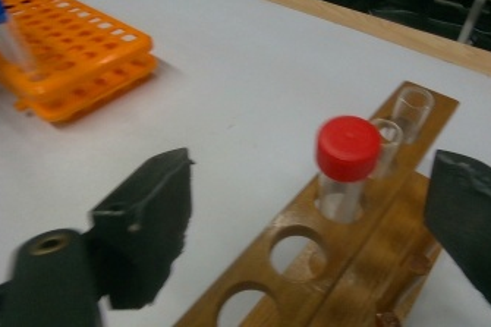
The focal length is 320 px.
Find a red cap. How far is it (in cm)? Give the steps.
Location: (349, 137)
Opposite edges: (348, 116), (348, 181)
Size in the image = 181 - 116 = 65 px
True size: about 2.2 cm
Depth = focal length * true size / size in the image = 320 * 2.2 / 65 = 10.8 cm
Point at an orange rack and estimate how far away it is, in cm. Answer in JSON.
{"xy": [90, 52], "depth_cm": 30.6}
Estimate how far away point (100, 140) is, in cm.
28.9
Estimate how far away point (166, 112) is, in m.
0.315
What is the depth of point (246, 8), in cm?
48.0
